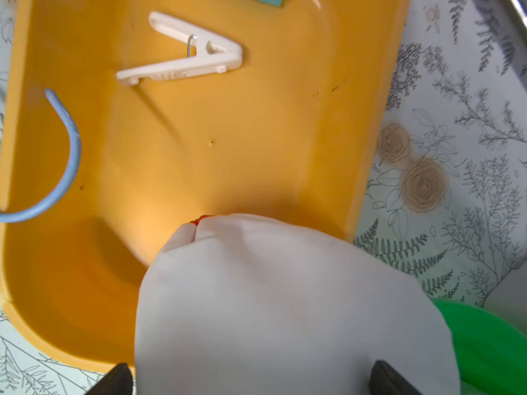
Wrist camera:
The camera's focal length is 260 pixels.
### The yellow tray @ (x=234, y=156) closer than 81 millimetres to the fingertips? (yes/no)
no

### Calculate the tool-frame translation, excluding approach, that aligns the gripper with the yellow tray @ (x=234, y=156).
left: 11 millimetres, up: 48 millimetres

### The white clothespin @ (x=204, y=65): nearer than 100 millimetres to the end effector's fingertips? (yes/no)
no

